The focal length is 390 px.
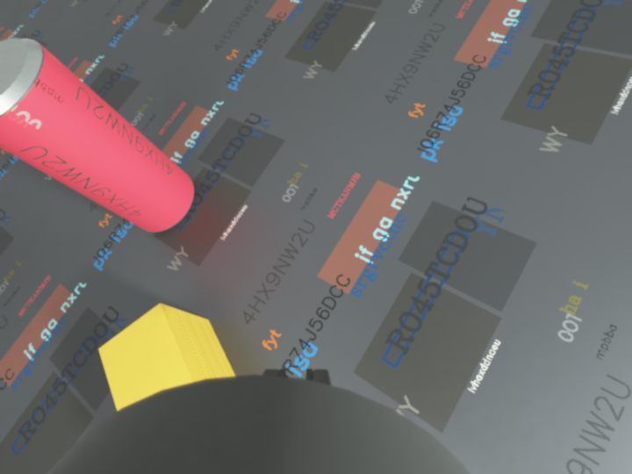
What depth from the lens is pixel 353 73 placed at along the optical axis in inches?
11.62

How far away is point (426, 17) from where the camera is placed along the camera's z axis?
0.967 ft

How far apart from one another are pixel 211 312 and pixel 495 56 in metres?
0.26

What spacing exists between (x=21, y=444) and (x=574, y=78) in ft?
1.41

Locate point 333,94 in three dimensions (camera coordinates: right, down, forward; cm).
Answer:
(1.3, -10.8, 29.3)

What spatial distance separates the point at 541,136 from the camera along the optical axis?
0.23 m

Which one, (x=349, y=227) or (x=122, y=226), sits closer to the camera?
(x=349, y=227)

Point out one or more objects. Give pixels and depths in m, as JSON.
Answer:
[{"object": "can", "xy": [85, 140], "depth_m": 0.204}]

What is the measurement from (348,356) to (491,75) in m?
0.21

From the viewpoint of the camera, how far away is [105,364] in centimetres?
20.3

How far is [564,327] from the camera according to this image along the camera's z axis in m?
0.19

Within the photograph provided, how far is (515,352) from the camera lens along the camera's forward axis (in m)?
0.19

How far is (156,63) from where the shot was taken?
0.37 meters

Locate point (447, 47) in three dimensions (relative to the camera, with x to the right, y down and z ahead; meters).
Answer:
(0.095, -0.136, 0.278)

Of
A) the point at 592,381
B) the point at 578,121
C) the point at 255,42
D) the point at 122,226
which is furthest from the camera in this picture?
the point at 255,42

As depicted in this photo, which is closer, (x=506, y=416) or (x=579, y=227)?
(x=506, y=416)

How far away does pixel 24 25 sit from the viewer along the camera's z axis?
0.48 meters

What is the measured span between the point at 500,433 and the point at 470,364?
32 mm
